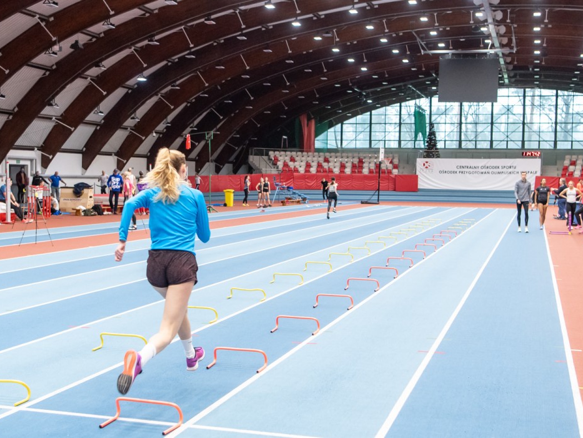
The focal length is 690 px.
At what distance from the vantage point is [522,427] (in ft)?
14.4

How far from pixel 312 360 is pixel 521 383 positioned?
1.70 metres

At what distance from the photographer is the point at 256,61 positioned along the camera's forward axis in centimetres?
3391

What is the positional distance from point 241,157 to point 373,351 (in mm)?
46481

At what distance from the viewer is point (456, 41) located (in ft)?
117

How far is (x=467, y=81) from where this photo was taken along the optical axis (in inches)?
1321

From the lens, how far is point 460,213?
31.8m

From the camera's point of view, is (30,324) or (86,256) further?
(86,256)

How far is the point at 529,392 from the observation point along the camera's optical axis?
16.7 ft

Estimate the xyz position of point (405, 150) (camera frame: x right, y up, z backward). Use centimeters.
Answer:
(860, 518, -5205)

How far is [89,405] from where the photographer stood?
4693 mm

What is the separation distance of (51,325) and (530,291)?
252 inches

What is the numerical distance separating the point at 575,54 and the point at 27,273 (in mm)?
33880

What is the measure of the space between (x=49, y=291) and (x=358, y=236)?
10633 millimetres

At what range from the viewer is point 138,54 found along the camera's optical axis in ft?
96.4

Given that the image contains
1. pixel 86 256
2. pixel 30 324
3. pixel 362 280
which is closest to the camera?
pixel 30 324

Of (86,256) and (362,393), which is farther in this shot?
(86,256)

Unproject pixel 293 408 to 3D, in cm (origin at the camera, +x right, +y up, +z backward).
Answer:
(1, -129, -466)

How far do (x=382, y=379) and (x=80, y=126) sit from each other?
31.1m

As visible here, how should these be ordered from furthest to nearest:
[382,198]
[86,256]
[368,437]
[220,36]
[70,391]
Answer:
1. [382,198]
2. [220,36]
3. [86,256]
4. [70,391]
5. [368,437]

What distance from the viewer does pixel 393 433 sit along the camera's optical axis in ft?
13.9

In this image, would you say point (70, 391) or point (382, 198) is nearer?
point (70, 391)

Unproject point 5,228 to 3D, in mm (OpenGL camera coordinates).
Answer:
(-8536, -290, -20350)
